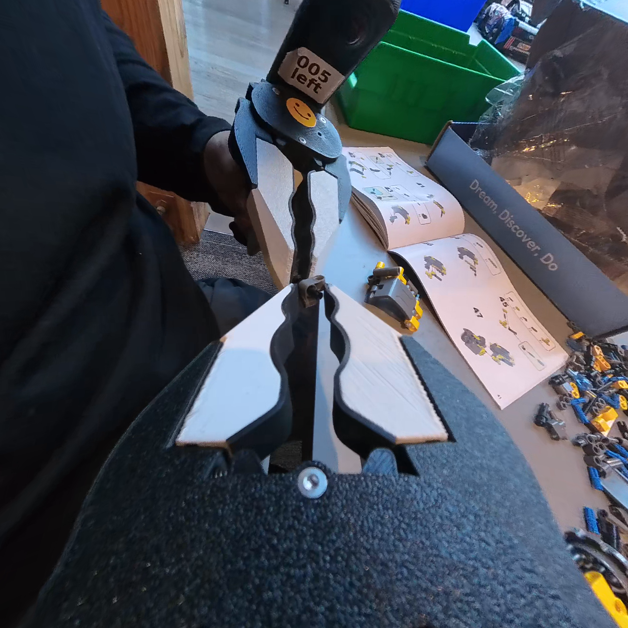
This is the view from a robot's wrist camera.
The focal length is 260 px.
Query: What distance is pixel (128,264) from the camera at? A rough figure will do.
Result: Roughly 16 centimeters from the viewpoint.
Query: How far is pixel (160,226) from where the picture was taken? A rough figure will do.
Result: 22 centimeters or so.
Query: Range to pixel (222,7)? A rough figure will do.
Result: That's 256 centimeters.
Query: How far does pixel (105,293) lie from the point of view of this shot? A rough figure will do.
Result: Looks like 14 centimeters.
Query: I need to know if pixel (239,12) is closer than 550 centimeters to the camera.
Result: yes
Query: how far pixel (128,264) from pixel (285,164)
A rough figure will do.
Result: About 12 centimeters.
